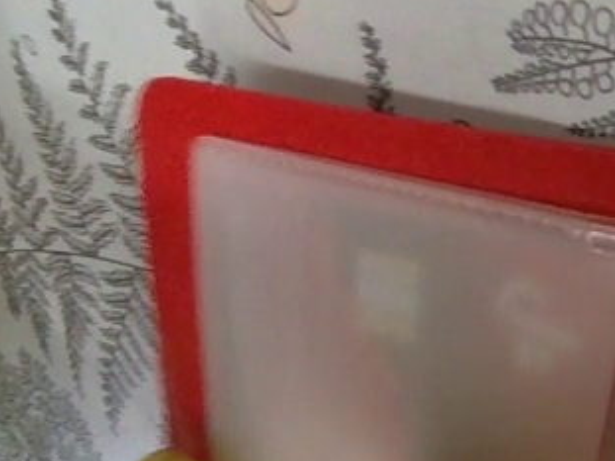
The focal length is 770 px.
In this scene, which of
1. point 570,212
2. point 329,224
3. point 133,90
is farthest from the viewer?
point 133,90

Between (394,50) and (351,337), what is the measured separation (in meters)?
0.04

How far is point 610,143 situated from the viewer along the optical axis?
0.08m

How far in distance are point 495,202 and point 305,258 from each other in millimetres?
29

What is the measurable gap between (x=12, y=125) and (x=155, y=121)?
0.07m

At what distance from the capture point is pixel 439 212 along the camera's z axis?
0.09m

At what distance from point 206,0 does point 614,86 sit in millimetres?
63

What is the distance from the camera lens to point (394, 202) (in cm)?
9.0

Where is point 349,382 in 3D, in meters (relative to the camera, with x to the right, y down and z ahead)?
(0.006, 0.020, 0.104)

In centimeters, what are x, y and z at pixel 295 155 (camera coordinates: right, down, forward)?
(-0.1, -0.9, 9.9)

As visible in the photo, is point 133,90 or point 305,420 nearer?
point 305,420

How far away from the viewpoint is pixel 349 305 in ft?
0.33

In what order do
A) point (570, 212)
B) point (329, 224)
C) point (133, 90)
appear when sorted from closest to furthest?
point (570, 212) < point (329, 224) < point (133, 90)

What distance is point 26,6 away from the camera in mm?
149

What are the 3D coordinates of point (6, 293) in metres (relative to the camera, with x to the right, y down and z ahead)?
(-0.071, 0.015, 0.191)

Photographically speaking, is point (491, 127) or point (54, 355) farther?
point (54, 355)

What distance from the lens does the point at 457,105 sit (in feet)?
0.29

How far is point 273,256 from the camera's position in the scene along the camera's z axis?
0.348 ft

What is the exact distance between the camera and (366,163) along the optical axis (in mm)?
92

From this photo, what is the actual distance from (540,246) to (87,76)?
0.09m

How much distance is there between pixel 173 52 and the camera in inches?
4.83

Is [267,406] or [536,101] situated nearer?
[536,101]
